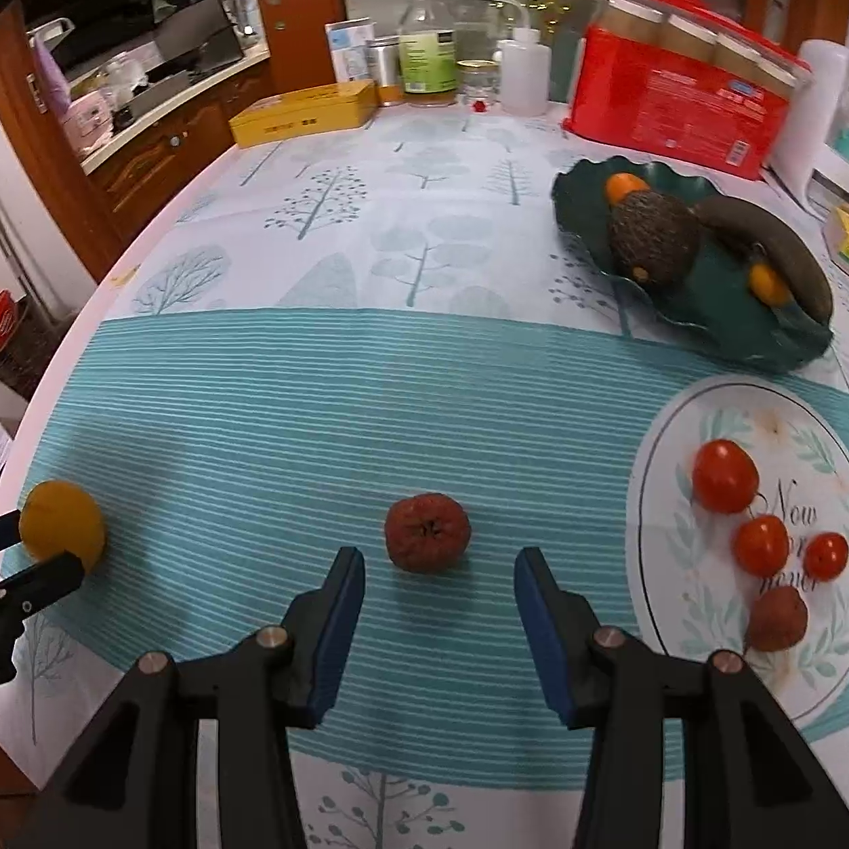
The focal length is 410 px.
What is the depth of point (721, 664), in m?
0.06
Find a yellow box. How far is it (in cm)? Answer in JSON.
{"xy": [302, 116], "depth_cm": 37.0}
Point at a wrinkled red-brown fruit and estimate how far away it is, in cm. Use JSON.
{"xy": [429, 532], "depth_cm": 14.6}
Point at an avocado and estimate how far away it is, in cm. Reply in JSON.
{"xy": [654, 238], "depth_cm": 18.7}
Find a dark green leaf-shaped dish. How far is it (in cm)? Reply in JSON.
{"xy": [580, 200], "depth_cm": 25.7}
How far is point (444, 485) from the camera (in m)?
0.18
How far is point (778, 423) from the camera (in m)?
0.19
